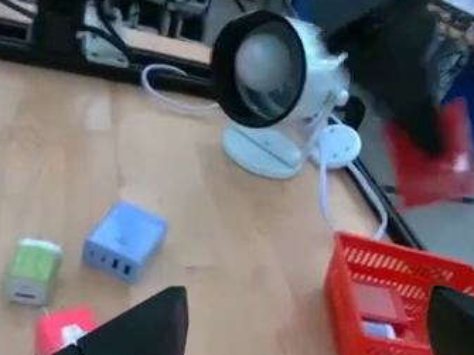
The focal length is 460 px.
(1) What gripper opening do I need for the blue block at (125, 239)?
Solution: Around 45 mm.
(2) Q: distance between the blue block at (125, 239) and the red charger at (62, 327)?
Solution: Around 92 mm.
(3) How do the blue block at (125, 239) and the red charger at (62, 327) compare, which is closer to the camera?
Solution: The red charger.
